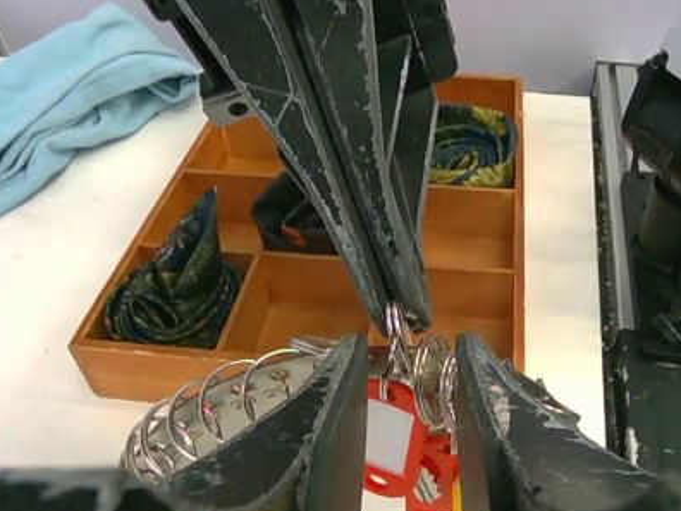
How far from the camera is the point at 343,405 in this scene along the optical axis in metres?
0.105

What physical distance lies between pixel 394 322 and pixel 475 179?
0.346 metres

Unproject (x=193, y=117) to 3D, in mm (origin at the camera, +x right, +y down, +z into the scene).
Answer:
(-141, -134, 675)

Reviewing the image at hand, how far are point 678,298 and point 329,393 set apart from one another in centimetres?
38.5

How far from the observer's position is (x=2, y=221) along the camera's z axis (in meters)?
0.576

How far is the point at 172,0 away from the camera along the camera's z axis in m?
0.157

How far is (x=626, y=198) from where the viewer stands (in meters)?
0.512

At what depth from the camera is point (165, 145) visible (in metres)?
0.641

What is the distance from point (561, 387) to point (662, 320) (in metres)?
0.076

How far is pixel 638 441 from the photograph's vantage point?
364 millimetres

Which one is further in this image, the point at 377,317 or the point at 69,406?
the point at 69,406

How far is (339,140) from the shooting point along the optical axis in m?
0.149

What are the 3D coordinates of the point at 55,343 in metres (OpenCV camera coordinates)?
(-0.188, 0.059, 0.470)

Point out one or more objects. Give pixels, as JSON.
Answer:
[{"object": "red keys", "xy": [406, 455]}]

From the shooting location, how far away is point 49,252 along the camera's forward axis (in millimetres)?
543

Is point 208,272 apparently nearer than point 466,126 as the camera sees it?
Yes

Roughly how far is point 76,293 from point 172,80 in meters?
0.257

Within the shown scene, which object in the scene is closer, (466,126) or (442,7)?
(442,7)
